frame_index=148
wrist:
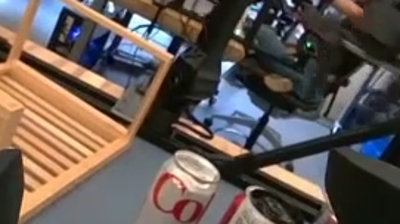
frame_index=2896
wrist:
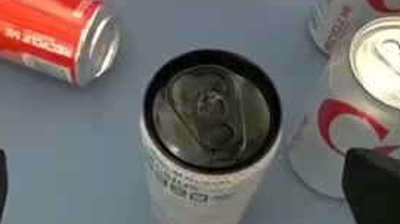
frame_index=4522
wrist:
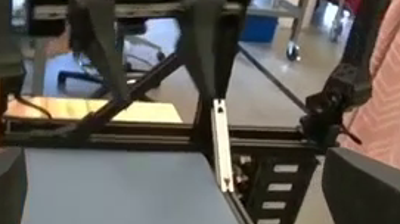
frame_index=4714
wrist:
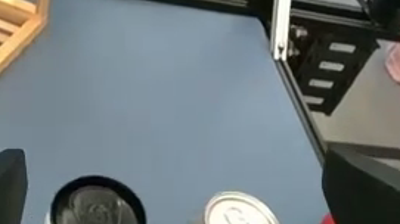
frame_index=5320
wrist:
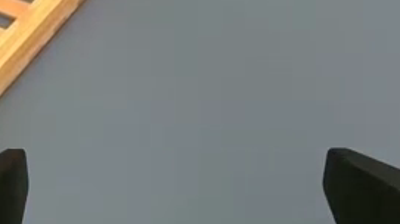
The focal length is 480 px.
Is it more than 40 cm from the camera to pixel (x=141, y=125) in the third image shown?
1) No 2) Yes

2

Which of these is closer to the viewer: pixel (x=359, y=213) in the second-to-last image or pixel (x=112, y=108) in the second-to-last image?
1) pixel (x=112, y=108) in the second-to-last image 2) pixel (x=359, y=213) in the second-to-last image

2

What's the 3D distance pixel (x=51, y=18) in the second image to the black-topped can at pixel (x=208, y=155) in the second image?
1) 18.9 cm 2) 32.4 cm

1

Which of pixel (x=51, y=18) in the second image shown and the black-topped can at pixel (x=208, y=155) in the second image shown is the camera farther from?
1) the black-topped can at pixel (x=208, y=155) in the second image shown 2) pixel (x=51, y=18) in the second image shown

2

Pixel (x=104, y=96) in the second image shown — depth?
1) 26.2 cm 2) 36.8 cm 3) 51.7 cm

2

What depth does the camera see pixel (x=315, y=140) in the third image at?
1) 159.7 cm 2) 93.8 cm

2

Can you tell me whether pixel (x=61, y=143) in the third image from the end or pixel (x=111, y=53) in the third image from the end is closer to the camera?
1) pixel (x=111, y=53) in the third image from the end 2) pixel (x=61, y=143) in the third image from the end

1

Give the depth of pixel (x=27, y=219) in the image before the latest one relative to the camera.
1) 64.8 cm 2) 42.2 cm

2

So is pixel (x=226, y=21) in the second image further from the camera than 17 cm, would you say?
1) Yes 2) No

1

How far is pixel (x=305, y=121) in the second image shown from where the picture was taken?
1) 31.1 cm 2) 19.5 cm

1

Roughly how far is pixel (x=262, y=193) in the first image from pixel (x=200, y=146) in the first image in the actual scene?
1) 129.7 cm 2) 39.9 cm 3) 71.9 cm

2

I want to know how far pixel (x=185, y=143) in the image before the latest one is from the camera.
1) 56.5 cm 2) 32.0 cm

1

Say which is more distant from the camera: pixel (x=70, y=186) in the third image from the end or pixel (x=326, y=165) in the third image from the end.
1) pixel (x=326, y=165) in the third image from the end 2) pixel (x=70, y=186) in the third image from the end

2

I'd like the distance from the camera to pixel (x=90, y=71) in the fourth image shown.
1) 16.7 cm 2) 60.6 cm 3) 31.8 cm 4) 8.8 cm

2

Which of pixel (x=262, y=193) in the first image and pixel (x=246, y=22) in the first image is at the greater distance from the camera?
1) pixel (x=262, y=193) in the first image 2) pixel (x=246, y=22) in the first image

2

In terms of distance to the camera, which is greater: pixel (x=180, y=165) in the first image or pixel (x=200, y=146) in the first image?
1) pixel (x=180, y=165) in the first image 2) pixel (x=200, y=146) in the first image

2

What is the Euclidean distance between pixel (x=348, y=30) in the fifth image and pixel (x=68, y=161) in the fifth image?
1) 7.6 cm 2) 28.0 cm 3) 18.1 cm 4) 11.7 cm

3

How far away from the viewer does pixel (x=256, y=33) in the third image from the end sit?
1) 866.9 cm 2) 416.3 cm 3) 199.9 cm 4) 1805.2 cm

2

